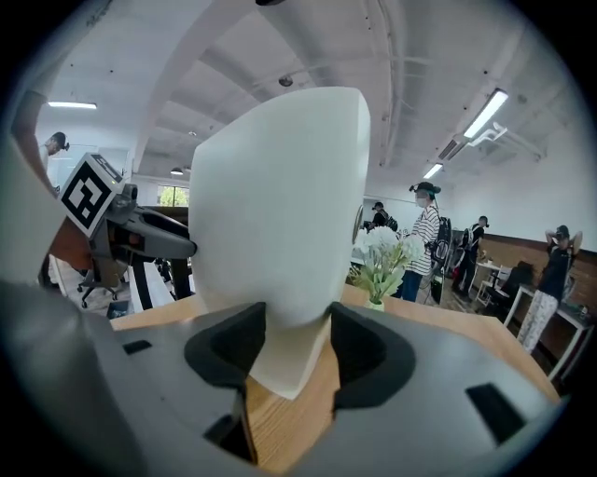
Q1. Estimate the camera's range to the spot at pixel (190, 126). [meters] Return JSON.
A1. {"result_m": 3.055}

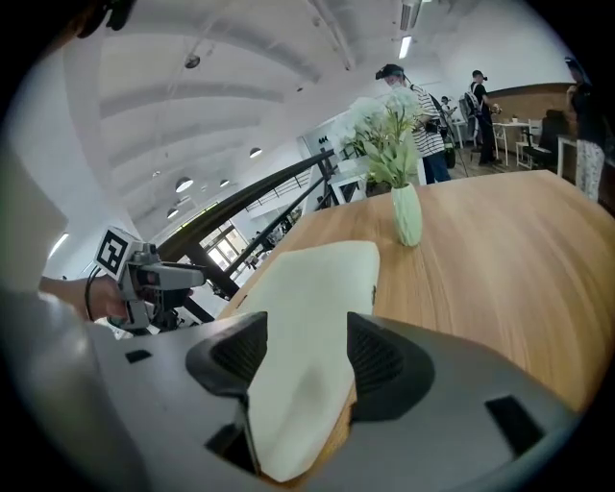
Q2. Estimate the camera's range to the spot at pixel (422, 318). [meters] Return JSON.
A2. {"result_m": 0.154}

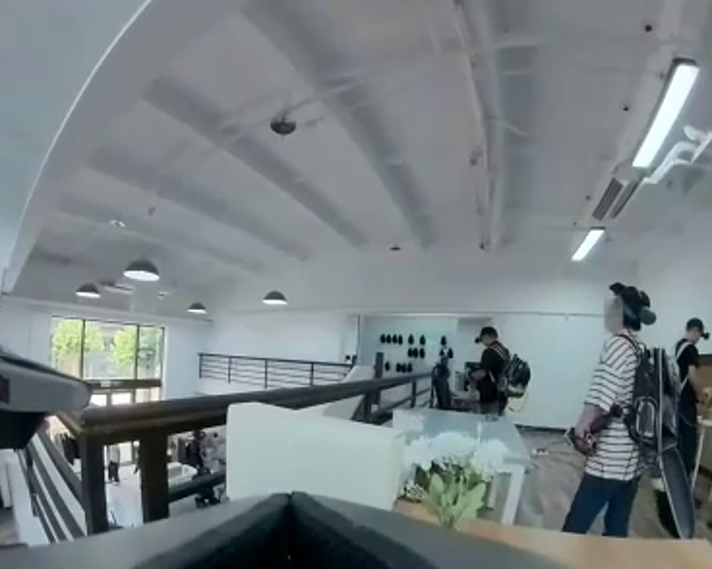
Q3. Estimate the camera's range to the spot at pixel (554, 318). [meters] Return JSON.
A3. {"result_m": 5.037}

